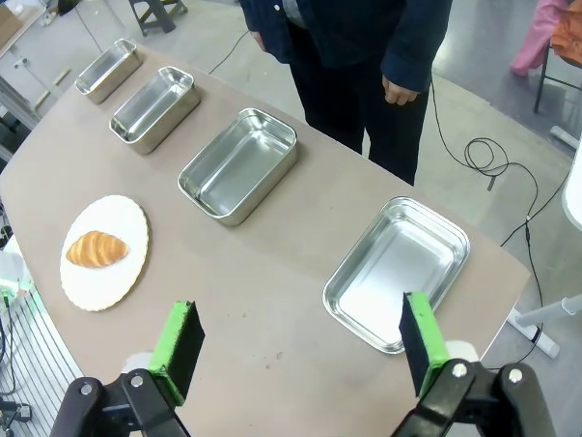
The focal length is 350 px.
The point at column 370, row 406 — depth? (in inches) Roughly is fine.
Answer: approximately 15 inches
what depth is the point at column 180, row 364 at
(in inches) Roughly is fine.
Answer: approximately 4 inches
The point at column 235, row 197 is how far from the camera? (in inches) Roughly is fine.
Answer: approximately 22 inches
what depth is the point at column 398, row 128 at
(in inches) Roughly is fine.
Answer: approximately 33 inches
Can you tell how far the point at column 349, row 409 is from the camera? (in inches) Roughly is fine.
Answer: approximately 15 inches
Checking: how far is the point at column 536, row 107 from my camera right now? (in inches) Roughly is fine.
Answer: approximately 58 inches
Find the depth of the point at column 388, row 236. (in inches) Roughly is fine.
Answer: approximately 19 inches
